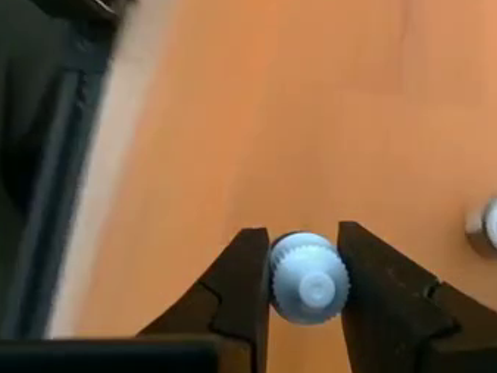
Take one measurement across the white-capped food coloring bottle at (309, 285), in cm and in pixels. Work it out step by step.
True size ≈ 1.7 cm
Edges: (307, 233), (312, 323)
Size in pixels = √((312 - 307)² + (323 - 233)²) = 90 px
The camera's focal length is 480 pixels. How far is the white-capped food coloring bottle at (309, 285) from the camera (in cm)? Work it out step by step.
Distance = focal length · true size / size in pixels = 480 · 1.7 / 90 = 9.1 cm
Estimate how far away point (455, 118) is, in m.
0.154
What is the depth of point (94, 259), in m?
0.163
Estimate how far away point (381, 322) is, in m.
0.072
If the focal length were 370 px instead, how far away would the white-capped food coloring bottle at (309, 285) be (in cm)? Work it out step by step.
Distance = focal length · true size / size in pixels = 370 · 1.7 / 90 = 7.0 cm
